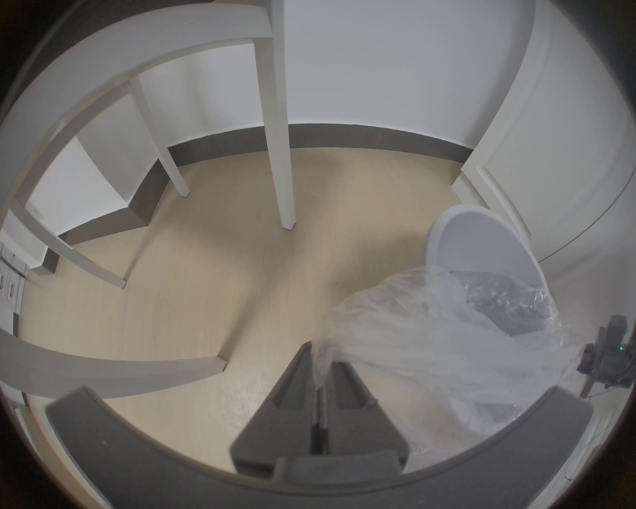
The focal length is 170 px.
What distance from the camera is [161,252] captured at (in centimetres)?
35.5

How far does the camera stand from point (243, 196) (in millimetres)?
448

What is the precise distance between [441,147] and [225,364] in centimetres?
104.2

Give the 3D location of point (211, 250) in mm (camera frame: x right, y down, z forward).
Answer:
(-253, -13, 369)

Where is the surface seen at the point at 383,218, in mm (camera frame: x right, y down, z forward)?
(178, -99, 438)

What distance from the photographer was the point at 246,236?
39.0 cm

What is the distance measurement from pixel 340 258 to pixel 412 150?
0.621m

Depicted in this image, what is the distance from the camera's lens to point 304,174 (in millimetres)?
500

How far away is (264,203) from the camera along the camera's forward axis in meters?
0.438

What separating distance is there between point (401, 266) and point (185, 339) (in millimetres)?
504

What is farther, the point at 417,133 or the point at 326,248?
the point at 417,133

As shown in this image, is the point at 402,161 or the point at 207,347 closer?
the point at 207,347

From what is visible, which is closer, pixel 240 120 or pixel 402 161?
pixel 240 120

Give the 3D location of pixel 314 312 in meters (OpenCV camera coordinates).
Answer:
(-0.007, 0.112, 0.322)

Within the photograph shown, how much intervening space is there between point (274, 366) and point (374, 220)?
404 mm

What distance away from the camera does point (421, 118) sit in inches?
18.62

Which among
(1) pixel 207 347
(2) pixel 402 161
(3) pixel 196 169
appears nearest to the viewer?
(1) pixel 207 347

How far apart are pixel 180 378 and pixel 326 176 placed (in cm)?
56.4

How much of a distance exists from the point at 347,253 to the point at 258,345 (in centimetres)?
26.6

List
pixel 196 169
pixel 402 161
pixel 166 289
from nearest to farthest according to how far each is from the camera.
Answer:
1. pixel 166 289
2. pixel 196 169
3. pixel 402 161

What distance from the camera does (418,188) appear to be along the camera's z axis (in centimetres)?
51.3

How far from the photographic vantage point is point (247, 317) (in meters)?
0.308

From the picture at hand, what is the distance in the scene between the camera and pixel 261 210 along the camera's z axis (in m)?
0.426
